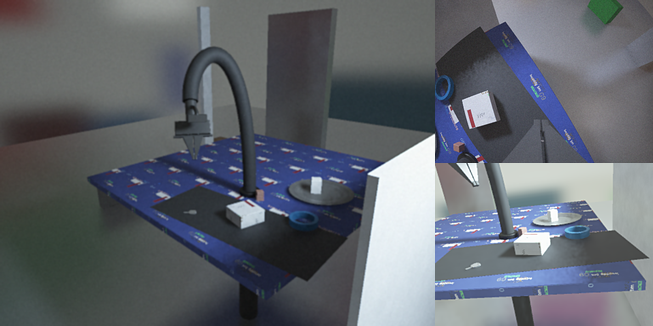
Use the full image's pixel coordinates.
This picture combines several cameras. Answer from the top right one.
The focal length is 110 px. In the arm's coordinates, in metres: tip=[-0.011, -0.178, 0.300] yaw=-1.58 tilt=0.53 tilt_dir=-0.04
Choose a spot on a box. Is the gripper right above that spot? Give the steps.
Box: pixel (480, 110)
Where the gripper would land: (533, 113)
Gap right in the image ≈ -0.162 m
Gap up in the image ≈ 0.001 m
Image right, in the arm's axes = (cos(yaw), sin(yaw)) = (cos(-1.58), sin(-1.58)) = (-0.009, -1.000)
Image up, in the arm's axes = (-sin(yaw), cos(yaw)) = (1.000, -0.009)
Move = gap right × image right + gap up × image up = -0.162 × (-0.009, -1.000) + 0.001 × (1.000, -0.009) = (0.002, 0.162) m
Goal = tip + move = (-0.011, -0.178) + (0.002, 0.162) = (-0.009, -0.016) m
Length of the move = √(0.002² + 0.162²) = 0.162 m
Lined up (within 0.02 m)? 0.162 ≥ 0.02, so no
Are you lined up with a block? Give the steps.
Block: pixel (458, 146)
Where the gripper would land: (533, 113)
Gap right in the image ≈ -0.255 m
Gap up in the image ≈ -0.138 m
Image right, in the arm's axes = (cos(yaw), sin(yaw)) = (cos(-1.58), sin(-1.58)) = (-0.009, -1.000)
Image up, in the arm's axes = (-sin(yaw), cos(yaw)) = (1.000, -0.009)
Move = gap right × image right + gap up × image up = -0.255 × (-0.009, -1.000) + (-0.138) × (1.000, -0.009) = (-0.136, 0.256) m
Goal = tip + move = (-0.011, -0.178) + (-0.136, 0.256) = (-0.147, 0.078) m
Length of the move = √((-0.136)² + 0.256²) = 0.290 m
Lined up (within 0.02 m)? 0.290 ≥ 0.02, so no
